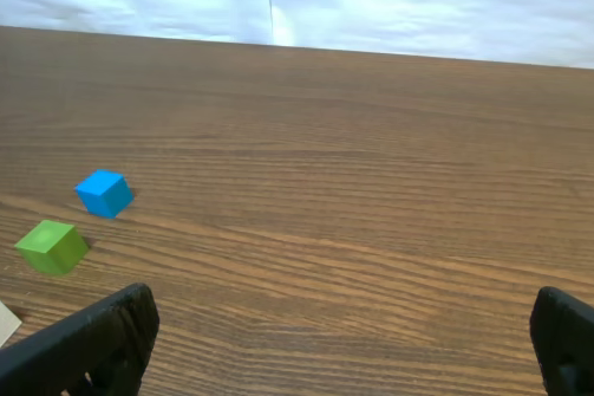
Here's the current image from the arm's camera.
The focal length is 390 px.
Would moving the gripper to the right take it away from the green cube at 52,247?
1) Yes
2) No
Answer: 1
Which way in the frame, right or left, does the blue cube at 104,193 need to be nudged to align with the gripper?
1) left
2) right
Answer: 2
